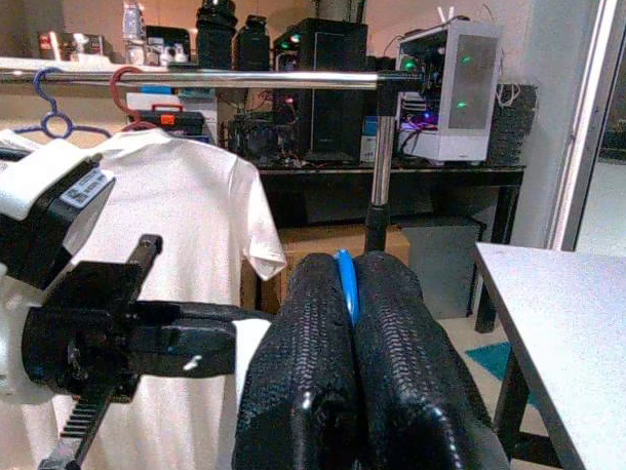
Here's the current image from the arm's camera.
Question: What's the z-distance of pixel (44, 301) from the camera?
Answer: 17.7 centimeters

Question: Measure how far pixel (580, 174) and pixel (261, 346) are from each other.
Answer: 177.5 centimeters

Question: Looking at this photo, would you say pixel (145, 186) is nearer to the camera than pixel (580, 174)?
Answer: yes

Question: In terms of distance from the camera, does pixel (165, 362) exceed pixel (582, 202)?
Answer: no

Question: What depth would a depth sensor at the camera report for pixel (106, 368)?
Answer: 18.2 centimeters

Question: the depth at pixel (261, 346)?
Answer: 6.8 centimeters

